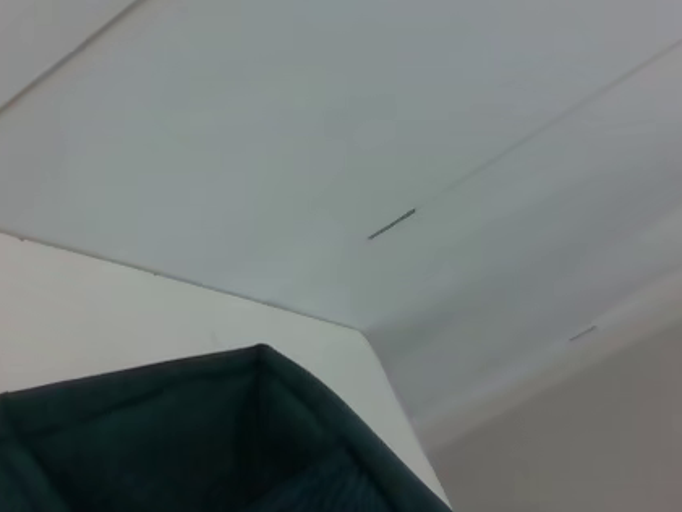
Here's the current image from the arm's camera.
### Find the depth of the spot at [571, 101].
Maybe 66.8 cm.

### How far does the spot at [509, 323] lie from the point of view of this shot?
114.6 cm, roughly.

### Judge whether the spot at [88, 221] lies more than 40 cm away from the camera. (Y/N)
Y.

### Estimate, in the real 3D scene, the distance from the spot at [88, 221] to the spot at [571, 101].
Estimated: 32.7 cm.

